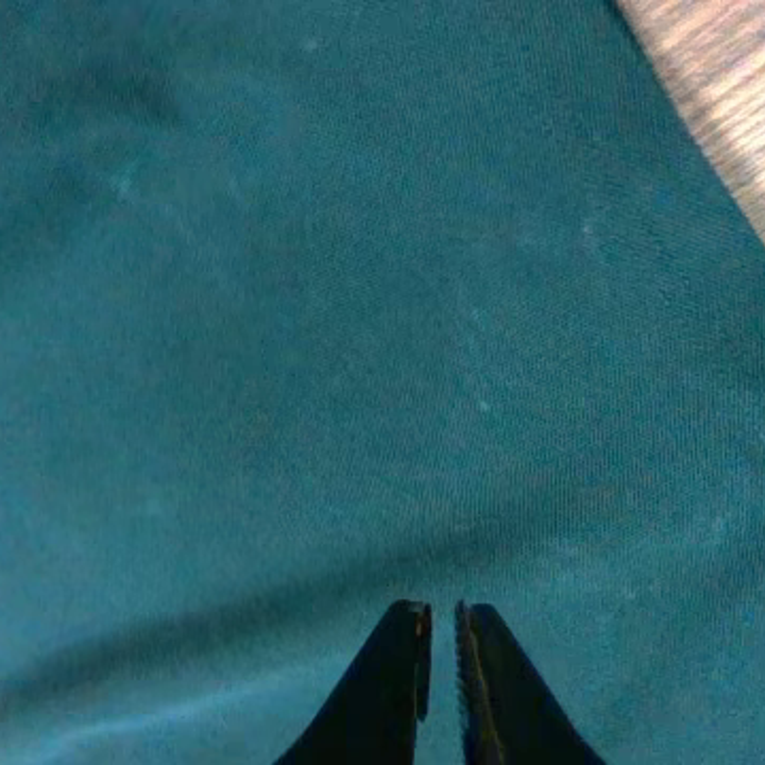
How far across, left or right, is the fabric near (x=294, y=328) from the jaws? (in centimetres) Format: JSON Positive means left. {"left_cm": 3.4}
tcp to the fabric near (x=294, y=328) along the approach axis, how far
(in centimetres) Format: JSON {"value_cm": 7.8}
